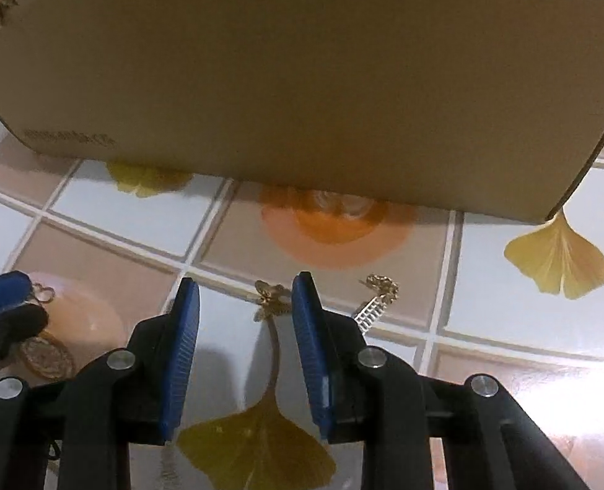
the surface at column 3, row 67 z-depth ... 12 cm
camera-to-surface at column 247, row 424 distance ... 12 cm
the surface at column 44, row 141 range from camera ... 18 cm
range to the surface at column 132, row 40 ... 10 cm
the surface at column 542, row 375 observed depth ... 11 cm
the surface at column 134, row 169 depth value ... 17 cm
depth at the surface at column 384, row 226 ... 15 cm
